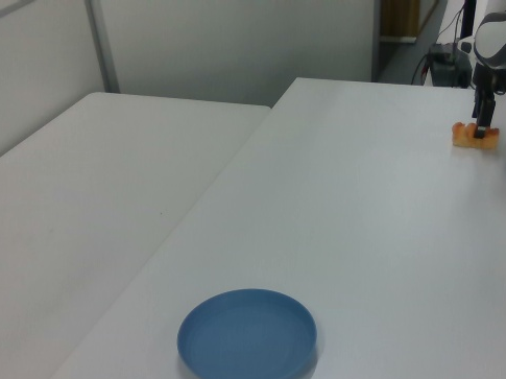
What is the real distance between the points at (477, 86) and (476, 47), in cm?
17.8
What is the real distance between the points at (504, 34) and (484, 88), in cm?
22.6
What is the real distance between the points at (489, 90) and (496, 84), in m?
0.018
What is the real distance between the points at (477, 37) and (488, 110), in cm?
20.9
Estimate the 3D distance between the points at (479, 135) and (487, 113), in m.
0.069
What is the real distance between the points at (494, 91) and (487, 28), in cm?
21.9
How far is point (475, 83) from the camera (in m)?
1.436
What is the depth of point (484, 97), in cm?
143.3
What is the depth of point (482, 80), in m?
1.415
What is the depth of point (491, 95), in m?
1.427
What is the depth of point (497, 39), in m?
1.217
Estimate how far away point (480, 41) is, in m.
1.249
